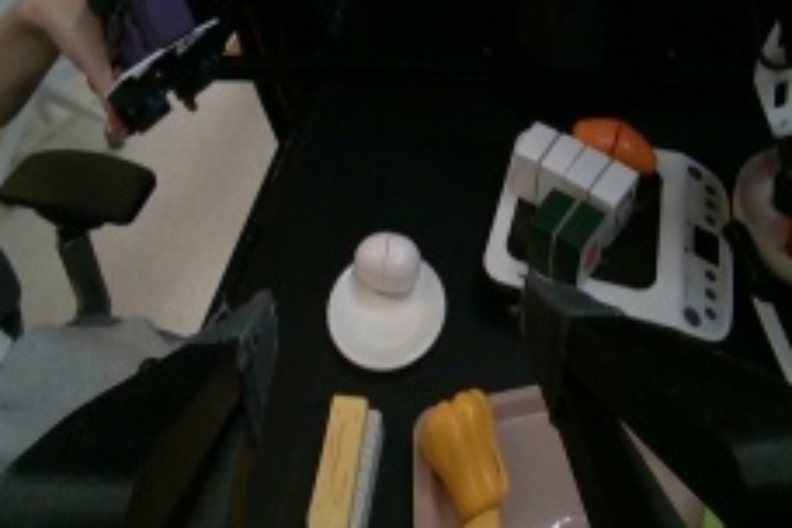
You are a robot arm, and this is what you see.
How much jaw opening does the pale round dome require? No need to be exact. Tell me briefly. Width-wise, the pale round dome comes in at 54 millimetres.
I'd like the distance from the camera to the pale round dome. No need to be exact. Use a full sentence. The distance from the camera to the pale round dome is 447 millimetres.
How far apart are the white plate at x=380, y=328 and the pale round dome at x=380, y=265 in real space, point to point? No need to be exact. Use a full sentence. The estimated distance from the pale round dome to the white plate is 38 millimetres.
